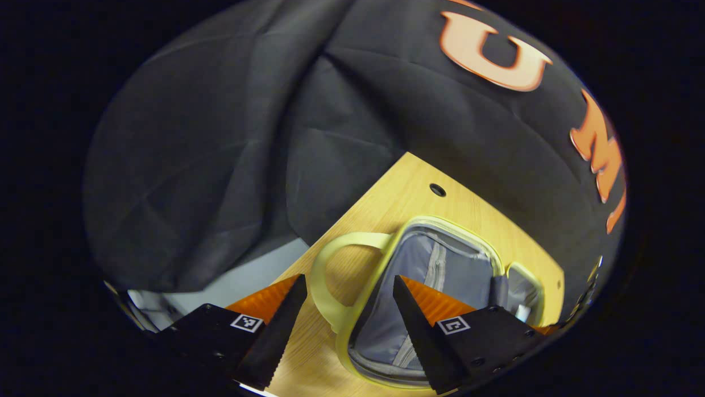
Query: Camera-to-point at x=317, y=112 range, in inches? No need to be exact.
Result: 23
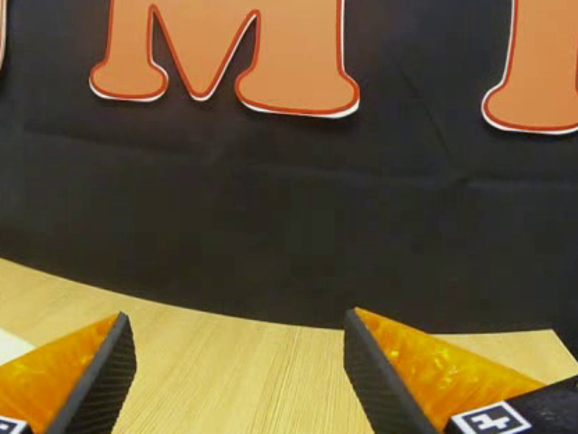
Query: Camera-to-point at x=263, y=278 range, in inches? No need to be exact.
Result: 24
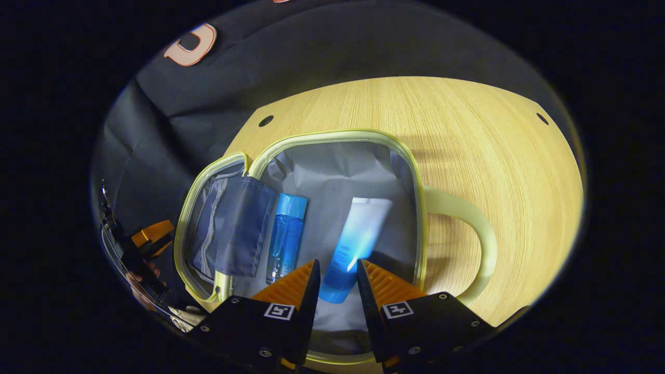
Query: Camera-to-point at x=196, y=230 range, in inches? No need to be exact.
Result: 9
